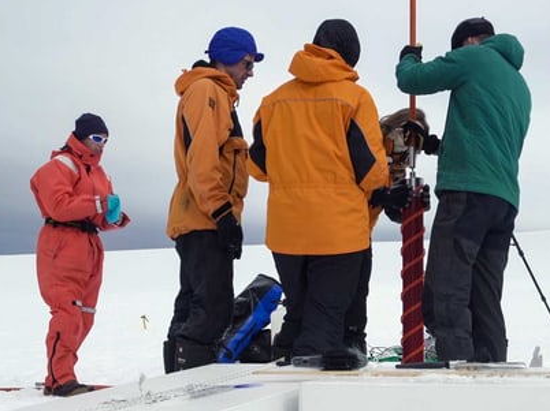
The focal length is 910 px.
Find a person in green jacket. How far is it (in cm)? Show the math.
Location: (472, 186)
Opposite edges: (469, 361), (475, 19)
Span in pixels = √((475 − 469)² + (361 − 19)²) = 342 px
Real span ≈ 153.3 cm
Distance = focal length × real span ÷ span in pixels = 910 × 153.3 ÷ 342 = 407.9 cm
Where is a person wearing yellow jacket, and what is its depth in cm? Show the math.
Location: (320, 186)
Opposite edges: (312, 355), (329, 19)
Span in pixels = √((329 − 312)² + (355 − 19)²) = 336 px
Real span ≈ 145.1 cm
Distance = focal length × real span ÷ span in pixels = 910 × 145.1 ÷ 336 = 393.0 cm
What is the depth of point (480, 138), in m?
4.025
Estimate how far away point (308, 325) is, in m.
4.027
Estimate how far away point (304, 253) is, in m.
3.941
